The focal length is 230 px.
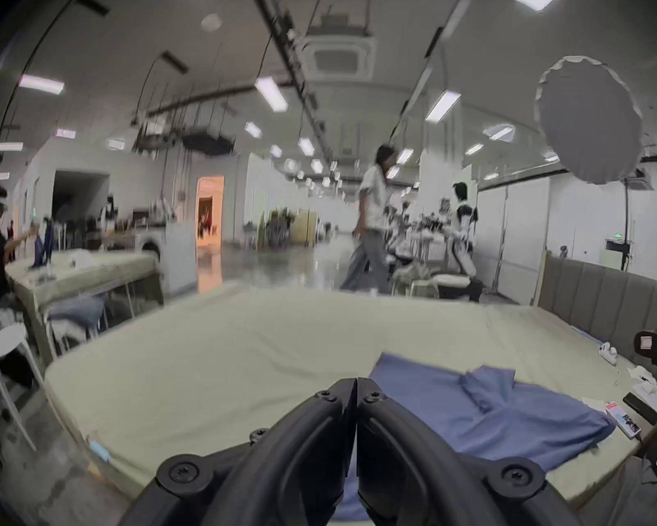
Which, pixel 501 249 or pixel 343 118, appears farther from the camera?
pixel 343 118

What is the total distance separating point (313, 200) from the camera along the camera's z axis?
8.351 metres

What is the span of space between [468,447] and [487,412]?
0.367ft

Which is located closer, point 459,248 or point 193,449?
point 193,449

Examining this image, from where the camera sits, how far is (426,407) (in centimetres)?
36.2

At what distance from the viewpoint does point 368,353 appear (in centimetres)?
58.3

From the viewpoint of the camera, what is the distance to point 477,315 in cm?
90.0

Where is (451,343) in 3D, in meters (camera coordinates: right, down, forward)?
(0.388, 0.254, 0.638)

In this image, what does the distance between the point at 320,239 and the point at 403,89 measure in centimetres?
578.6

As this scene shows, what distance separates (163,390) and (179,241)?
8.154ft

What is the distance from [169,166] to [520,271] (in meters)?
9.349

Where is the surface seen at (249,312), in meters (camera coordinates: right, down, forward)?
(-0.300, 0.184, 0.840)

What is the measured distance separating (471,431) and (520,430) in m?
0.106

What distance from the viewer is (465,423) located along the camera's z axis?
0.305 metres

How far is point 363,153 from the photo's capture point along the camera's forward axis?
8.260 metres

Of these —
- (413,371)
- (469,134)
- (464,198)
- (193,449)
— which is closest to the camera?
(193,449)

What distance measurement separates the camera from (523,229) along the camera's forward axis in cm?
247.5

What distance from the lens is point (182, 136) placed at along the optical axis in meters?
5.231

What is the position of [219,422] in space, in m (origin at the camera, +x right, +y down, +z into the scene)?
(-0.196, 0.265, 0.311)

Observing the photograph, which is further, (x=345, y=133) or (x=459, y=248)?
(x=345, y=133)

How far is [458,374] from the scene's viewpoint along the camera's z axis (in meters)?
0.452

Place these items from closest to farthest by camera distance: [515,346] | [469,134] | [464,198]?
[515,346] < [464,198] < [469,134]

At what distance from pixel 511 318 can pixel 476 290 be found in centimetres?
184.7
